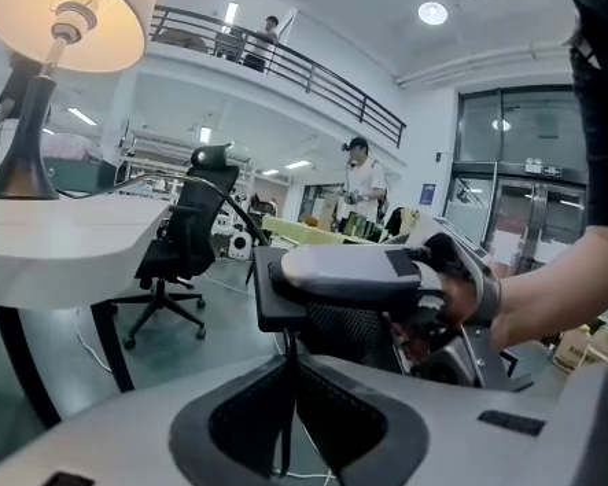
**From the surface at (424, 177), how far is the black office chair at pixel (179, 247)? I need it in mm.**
4662 mm.

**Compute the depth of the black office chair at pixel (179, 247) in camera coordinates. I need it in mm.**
919 mm.

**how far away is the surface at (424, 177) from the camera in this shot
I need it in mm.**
4038 mm.

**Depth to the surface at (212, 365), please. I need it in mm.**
858 mm.

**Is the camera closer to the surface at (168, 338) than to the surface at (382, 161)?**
Yep.

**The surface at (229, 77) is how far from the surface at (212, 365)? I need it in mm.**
3390 mm.

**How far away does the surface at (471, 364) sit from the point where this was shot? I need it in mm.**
90 mm.

